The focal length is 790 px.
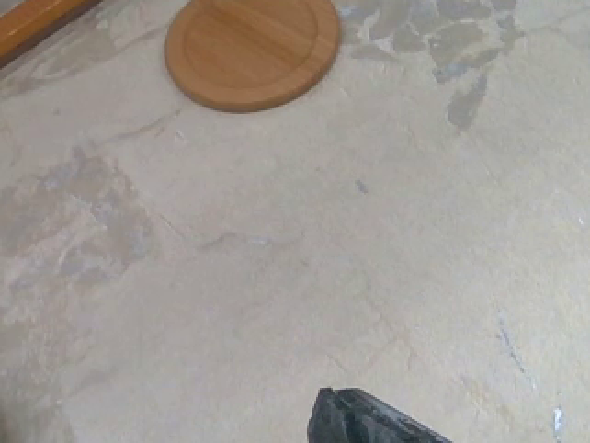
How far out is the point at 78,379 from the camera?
1.101 feet

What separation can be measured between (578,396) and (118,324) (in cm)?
18.7

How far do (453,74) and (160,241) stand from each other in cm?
16.1

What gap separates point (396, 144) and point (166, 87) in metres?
0.122

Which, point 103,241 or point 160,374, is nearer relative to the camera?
point 160,374

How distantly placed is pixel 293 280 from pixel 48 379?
0.117m

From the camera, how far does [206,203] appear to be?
0.378 m

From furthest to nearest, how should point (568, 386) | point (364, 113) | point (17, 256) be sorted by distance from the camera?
point (364, 113)
point (17, 256)
point (568, 386)

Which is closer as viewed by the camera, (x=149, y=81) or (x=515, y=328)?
(x=515, y=328)

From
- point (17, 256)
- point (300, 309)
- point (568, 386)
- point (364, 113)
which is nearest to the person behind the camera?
point (568, 386)

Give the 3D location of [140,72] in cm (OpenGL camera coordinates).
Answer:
(-8.4, 8.0, -42.3)

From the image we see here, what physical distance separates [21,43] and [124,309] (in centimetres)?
17.2

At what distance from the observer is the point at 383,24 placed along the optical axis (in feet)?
1.394

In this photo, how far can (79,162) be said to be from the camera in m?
0.396

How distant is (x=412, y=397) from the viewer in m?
0.325

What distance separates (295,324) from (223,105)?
0.122 meters

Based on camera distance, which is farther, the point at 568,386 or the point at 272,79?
the point at 272,79

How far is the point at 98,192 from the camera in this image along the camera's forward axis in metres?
0.386

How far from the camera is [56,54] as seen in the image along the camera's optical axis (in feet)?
1.431

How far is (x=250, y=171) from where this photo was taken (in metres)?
0.386

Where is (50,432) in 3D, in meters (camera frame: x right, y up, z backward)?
(-0.105, -0.091, -0.323)

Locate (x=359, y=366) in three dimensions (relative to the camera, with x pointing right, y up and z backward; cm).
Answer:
(2.5, -6.0, -33.2)

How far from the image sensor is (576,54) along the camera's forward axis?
405mm
